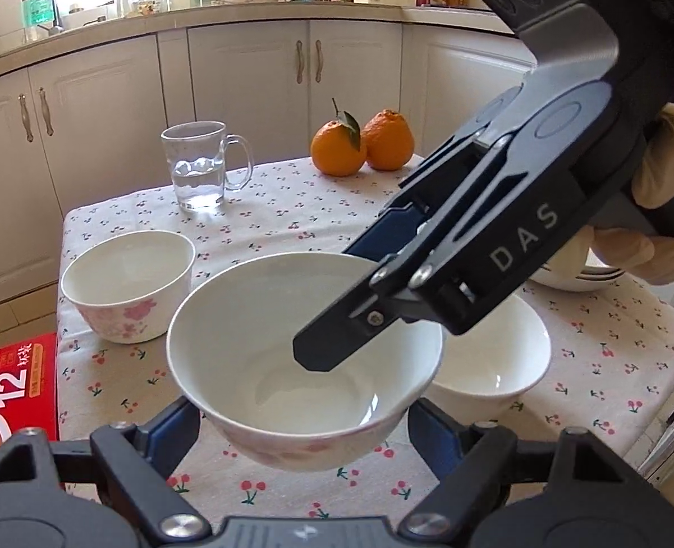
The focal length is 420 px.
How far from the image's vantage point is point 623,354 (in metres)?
0.301

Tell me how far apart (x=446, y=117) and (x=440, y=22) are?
325mm

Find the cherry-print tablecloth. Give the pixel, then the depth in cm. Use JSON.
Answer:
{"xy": [276, 206], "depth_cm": 50.0}

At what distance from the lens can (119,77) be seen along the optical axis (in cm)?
94.5

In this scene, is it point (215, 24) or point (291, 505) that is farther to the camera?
point (215, 24)

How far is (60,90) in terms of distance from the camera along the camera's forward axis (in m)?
0.866

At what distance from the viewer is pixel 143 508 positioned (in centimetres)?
5.8

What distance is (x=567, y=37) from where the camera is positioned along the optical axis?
0.113 meters

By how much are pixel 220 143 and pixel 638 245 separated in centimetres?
44.7

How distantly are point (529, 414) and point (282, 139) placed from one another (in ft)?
4.043

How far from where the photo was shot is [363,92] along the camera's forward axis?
1378 mm

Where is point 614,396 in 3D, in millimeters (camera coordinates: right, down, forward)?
(217, 88, 261)

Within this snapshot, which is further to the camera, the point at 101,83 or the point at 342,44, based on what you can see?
the point at 342,44

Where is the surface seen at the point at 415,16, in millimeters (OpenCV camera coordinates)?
(273, -858, 1188)

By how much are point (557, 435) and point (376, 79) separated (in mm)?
1390

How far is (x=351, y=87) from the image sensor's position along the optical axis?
1.344m

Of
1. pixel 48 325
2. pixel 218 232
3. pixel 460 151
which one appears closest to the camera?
pixel 460 151

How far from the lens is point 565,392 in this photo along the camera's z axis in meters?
0.268
